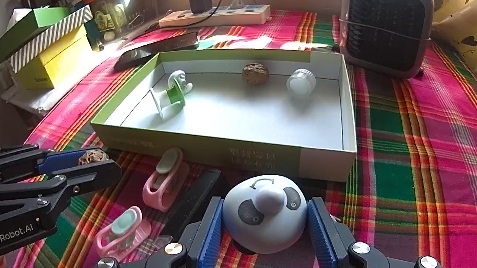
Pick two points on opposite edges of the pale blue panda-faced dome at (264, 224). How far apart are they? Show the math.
Actual size ≈ 3.9 cm
Edges: (264, 175), (264, 254)
Size in pixels = 254 - 175 = 79 px
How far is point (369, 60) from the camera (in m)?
0.265
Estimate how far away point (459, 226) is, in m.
0.131
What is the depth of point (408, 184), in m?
0.164
